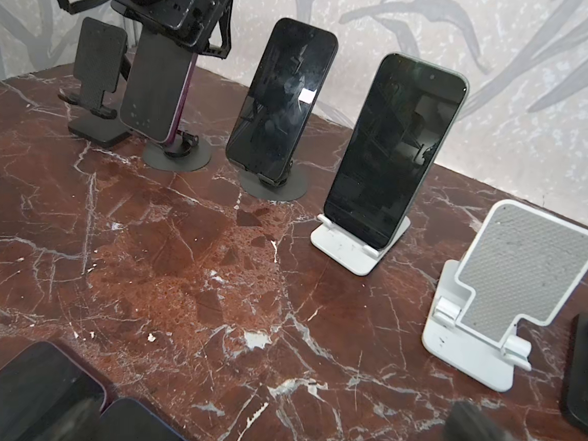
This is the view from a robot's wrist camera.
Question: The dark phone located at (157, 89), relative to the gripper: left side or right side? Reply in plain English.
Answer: Left, judging by the image.

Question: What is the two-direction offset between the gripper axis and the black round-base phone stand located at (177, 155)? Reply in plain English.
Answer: You'd move 4.6 inches to the left and 1.4 inches down.

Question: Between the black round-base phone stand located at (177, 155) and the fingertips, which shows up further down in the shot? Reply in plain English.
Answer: The fingertips are further down in the shot.

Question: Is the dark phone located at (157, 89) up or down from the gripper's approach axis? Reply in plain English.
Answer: In the end effector's frame, the vertical direction toward the dark phone located at (157, 89) is up.

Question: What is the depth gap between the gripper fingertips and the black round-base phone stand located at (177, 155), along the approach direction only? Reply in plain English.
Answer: Looks like 13.7 inches.

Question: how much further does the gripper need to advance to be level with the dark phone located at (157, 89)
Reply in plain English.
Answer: 12.5 inches more.

